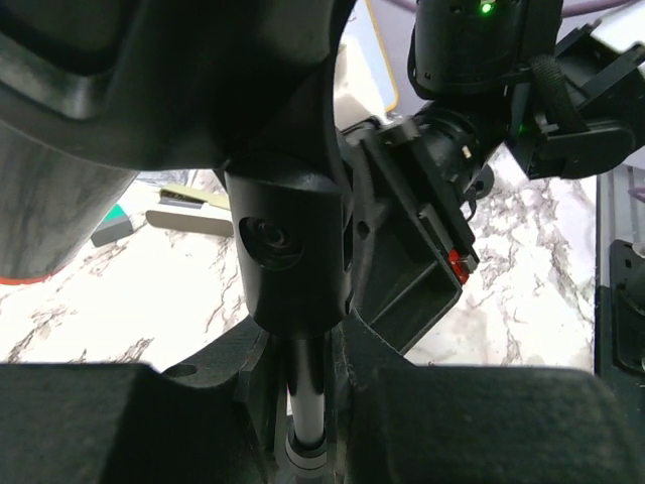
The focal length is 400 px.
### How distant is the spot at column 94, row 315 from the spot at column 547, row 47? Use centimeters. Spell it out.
forty-one centimetres

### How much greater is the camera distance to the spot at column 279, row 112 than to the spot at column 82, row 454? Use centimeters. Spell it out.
four centimetres

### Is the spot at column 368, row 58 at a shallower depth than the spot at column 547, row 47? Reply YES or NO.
NO

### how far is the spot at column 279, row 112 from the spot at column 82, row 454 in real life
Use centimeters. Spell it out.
five centimetres

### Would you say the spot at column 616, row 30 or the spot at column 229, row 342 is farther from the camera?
the spot at column 616, row 30

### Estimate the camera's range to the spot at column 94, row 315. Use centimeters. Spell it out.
thirty-seven centimetres

